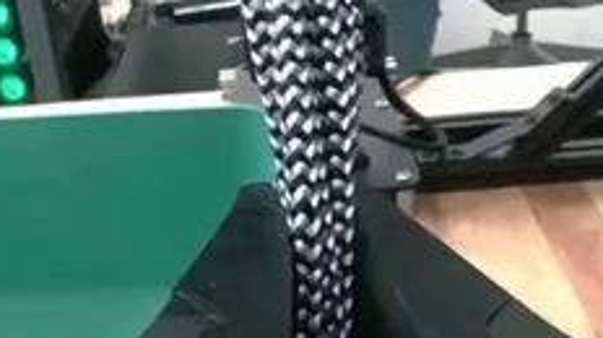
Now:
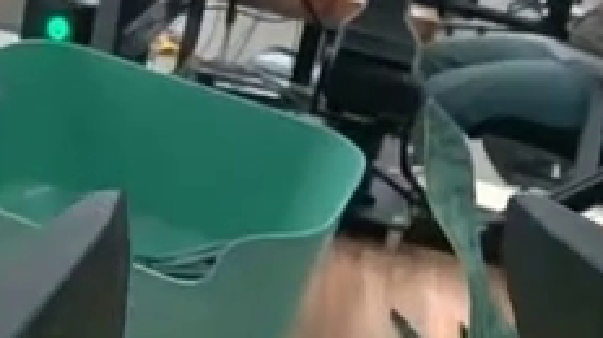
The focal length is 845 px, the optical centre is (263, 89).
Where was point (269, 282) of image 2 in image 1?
out of view
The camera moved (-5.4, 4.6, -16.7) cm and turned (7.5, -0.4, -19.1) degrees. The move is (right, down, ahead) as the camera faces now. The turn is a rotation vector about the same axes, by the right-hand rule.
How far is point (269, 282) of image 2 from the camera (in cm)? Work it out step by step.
Match in image 1: out of view, so can't triangulate
Depth ≈ 47.3 cm
